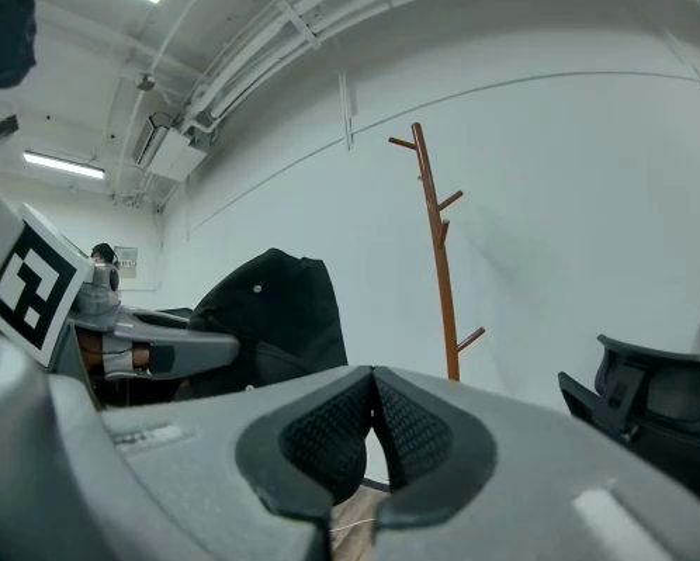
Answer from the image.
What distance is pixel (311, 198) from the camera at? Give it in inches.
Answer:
Depth: 49.5 inches.
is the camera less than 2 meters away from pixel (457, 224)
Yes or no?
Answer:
Yes
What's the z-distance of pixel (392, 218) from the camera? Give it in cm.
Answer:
Around 96.2 centimeters.
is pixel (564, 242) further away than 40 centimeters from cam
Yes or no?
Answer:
Yes
